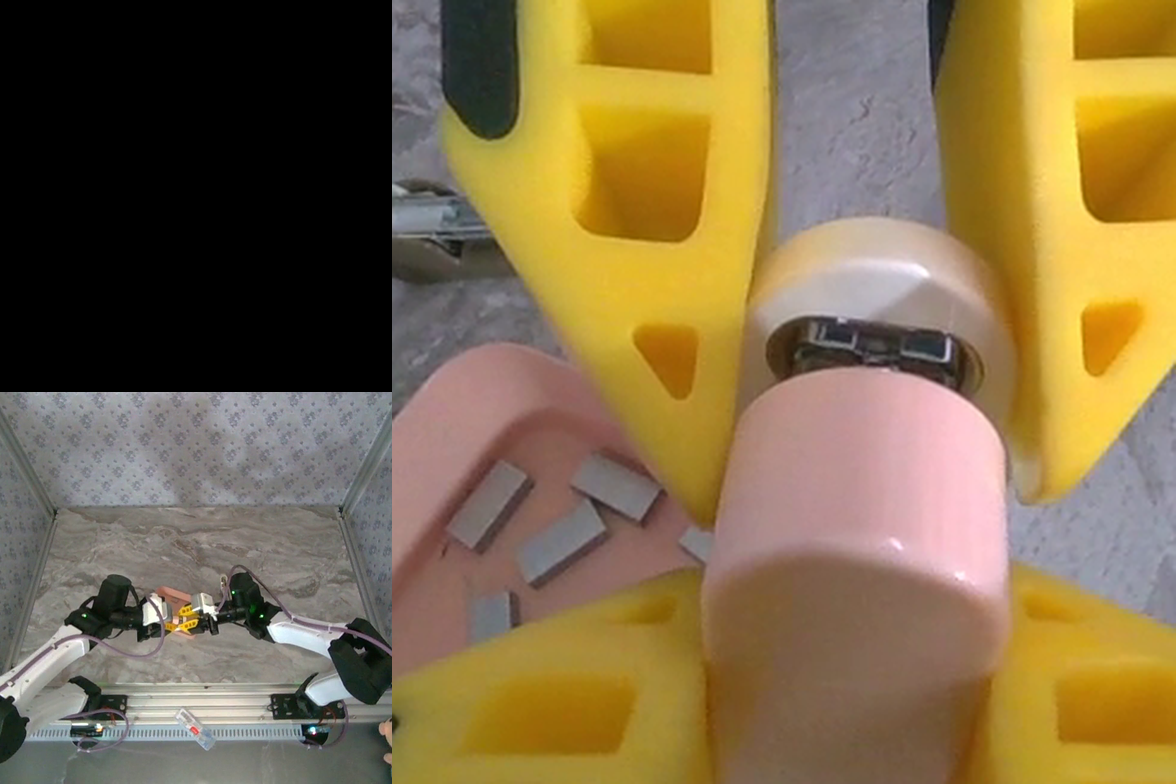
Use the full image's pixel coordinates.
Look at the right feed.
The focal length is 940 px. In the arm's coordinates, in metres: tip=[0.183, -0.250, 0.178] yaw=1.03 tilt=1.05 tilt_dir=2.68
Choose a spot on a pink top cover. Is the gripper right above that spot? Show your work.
Pink top cover: at (848, 655)
Going straight down, the gripper lands at: (836, 624)
Error right in the picture ≈ 0.005 m
Error up in the picture ≈ -0.010 m
Picture right, in the arm's axes = (cos(yaw), sin(yaw)) = (cos(1.03), sin(1.03)) = (0.515, 0.857)
Picture up, in the arm's axes = (-sin(yaw), cos(yaw)) = (-0.857, 0.515)
Move = error right × picture right + error up × picture up = 0.005 × (0.515, 0.857) + (-0.010) × (-0.857, 0.515) = (0.011, -0.001) m
Target = tip + move = (0.183, -0.250) + (0.011, -0.001) = (0.194, -0.251) m
Length of the move = √(0.011² + (-0.001)²) = 0.011 m
Lined up (within 0.02 m)? 0.011 < 0.02, so yes
